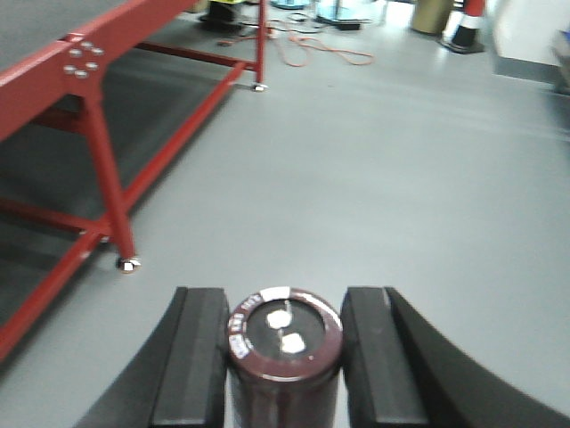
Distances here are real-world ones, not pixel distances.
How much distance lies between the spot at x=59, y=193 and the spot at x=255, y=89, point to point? roughly 1.16 m
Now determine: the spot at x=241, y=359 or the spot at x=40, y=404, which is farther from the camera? the spot at x=40, y=404
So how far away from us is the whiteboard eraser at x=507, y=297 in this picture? This photo doesn't show any whiteboard eraser.
